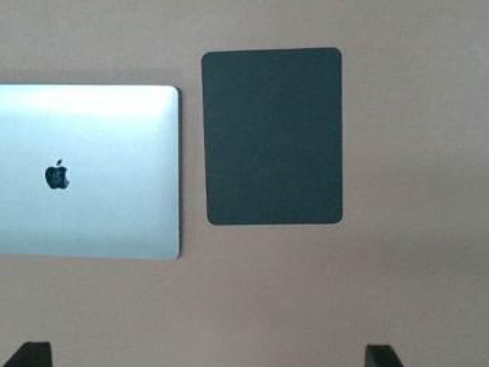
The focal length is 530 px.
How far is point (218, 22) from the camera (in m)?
0.622
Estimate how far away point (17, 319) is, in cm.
68.9
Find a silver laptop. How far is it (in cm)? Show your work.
Position in the image: (52, 169)
Endpoints: (56, 85), (56, 254)
Size in pixels = 254 - 85 = 169 px
Actual size ≈ 21.0 cm
Depth = focal length * actual size / size in pixels = 530 * 21.0 / 169 = 65.9 cm
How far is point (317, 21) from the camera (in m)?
0.614
